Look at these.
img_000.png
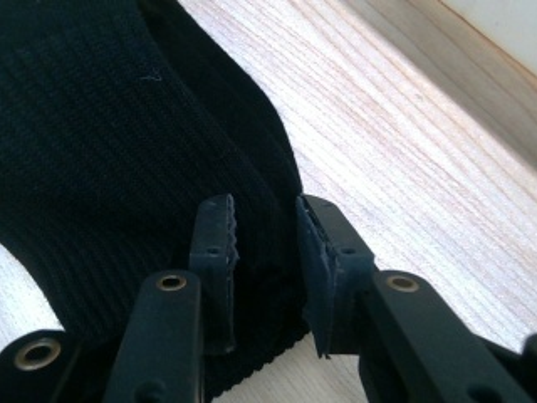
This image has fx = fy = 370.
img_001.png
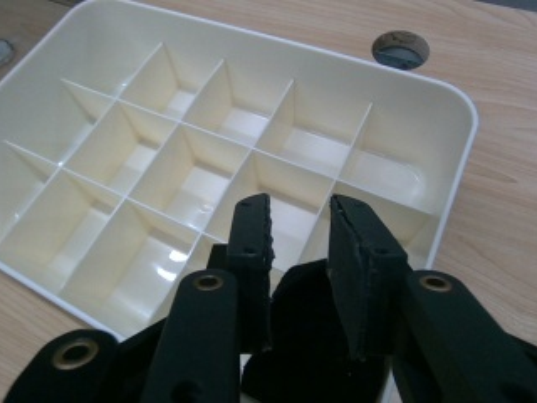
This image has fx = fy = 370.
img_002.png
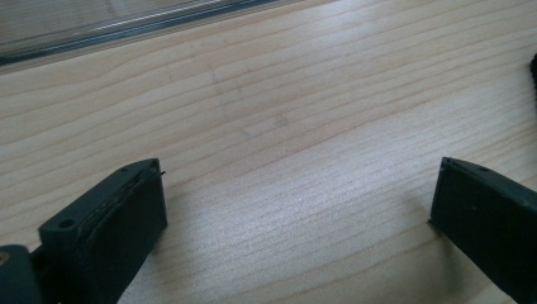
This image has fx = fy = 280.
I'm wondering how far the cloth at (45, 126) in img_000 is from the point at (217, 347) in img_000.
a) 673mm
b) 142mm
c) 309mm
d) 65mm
d
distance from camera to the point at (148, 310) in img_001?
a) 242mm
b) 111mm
a
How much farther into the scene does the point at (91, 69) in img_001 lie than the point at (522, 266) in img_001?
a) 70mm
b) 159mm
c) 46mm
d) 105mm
a
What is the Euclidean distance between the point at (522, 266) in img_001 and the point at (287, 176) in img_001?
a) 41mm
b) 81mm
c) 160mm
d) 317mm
c
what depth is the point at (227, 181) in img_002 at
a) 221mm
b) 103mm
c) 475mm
b
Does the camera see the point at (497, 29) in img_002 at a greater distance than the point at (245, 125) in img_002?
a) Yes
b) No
a
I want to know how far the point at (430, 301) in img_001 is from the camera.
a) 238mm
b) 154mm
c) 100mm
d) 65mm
d
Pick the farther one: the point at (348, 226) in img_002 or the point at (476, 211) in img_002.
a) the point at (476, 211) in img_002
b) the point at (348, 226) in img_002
b
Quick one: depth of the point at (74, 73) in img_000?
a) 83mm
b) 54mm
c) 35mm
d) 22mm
a
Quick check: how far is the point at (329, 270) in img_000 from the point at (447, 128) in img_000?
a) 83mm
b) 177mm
a
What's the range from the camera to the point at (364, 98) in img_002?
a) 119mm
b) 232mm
a
